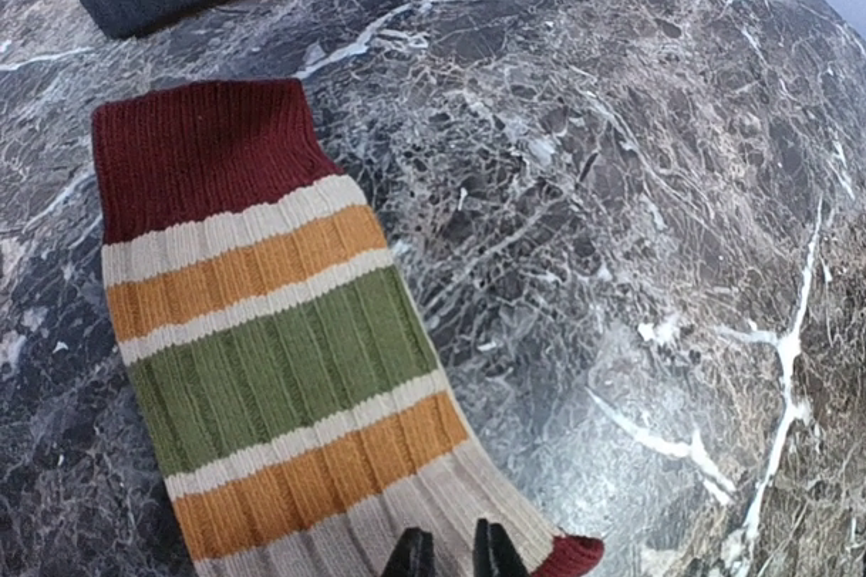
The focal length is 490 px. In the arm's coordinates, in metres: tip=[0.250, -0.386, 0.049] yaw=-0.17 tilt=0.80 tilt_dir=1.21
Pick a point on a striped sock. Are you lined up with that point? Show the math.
Striped sock: at (310, 432)
Spot straight below the gripper: (437, 529)
Gap right in the image ≈ -0.030 m
Gap up in the image ≈ 0.023 m
Image right, in the arm's axes = (cos(yaw), sin(yaw)) = (cos(-0.17), sin(-0.17)) = (0.986, -0.169)
Image up, in the arm's axes = (-sin(yaw), cos(yaw)) = (0.169, 0.986)
Move = gap right * image right + gap up * image up = -0.030 * (0.986, -0.169) + 0.023 * (0.169, 0.986) = (-0.026, 0.028) m
Goal = tip + move = (0.250, -0.386) + (-0.026, 0.028) = (0.224, -0.358) m
Length of the move = sqrt((-0.026)^2 + 0.028^2) = 0.038 m
Lined up (within 0.02 m)? 0.038 >= 0.02, so no
